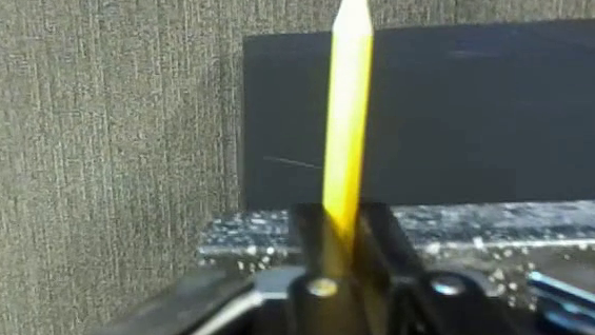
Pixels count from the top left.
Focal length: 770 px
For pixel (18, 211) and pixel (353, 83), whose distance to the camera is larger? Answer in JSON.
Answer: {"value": "pixel (18, 211)"}
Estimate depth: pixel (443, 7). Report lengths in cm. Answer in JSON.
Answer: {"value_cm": 110.2}
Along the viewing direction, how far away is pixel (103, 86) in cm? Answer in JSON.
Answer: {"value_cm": 111.1}
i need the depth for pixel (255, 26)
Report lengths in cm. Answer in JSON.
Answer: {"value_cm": 109.8}
